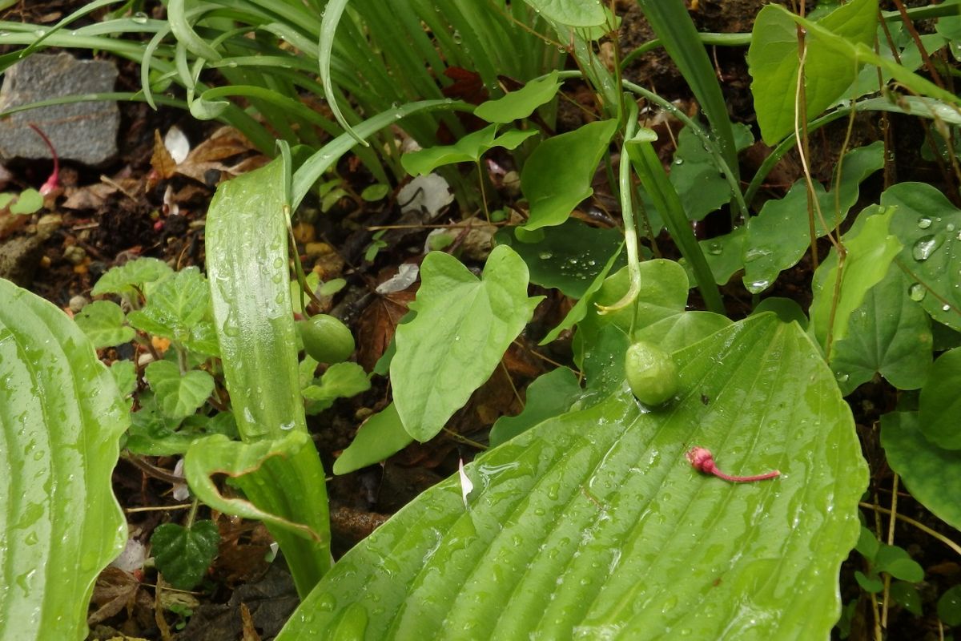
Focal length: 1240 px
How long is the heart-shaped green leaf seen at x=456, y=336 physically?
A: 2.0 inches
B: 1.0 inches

A

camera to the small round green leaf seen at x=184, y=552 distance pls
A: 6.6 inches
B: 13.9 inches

B

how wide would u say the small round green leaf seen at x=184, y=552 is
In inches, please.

0.7 inches

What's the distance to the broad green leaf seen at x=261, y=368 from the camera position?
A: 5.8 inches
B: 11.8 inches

B

